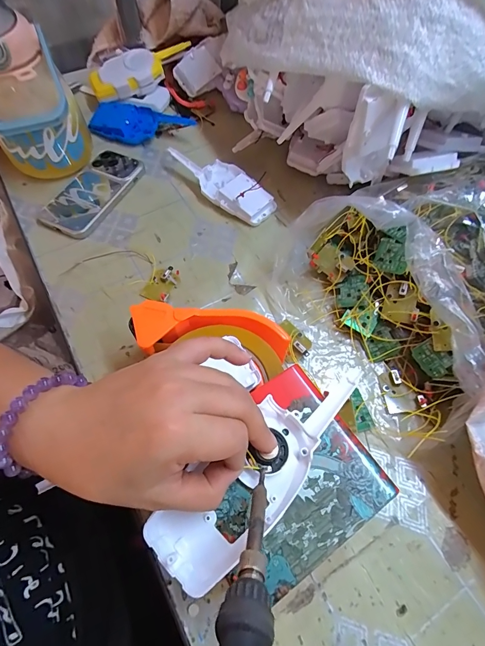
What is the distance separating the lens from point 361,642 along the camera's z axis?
25.3 centimetres

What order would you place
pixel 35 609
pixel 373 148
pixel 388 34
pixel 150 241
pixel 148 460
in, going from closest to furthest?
pixel 148 460 → pixel 35 609 → pixel 388 34 → pixel 373 148 → pixel 150 241

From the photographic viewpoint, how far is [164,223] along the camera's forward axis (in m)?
0.44

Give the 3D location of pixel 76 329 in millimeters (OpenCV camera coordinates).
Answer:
(-180, 7, 371)

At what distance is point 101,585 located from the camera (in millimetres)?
335

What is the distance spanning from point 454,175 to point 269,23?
10.07 inches

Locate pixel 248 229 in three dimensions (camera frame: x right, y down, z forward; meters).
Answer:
(0.008, -0.121, 0.438)

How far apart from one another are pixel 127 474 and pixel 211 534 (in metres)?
0.07

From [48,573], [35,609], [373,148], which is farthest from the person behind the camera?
[373,148]

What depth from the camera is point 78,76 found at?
558mm

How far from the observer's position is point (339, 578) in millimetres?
270

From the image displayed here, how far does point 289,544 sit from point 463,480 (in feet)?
0.66

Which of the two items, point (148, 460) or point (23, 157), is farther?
point (23, 157)

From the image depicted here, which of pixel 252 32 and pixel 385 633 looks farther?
pixel 252 32

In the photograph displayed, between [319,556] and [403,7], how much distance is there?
0.42 metres

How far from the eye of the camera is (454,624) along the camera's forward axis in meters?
0.26

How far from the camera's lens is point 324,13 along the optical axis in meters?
0.32

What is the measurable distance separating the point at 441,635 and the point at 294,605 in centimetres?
11.1

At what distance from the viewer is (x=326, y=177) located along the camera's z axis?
46.9 cm

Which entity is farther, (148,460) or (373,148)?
(373,148)

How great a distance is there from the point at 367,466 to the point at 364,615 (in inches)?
5.30

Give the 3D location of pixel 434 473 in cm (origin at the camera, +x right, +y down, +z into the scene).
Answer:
(17.4, 13.7, 30.9)

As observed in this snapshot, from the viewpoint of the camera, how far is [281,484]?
216mm
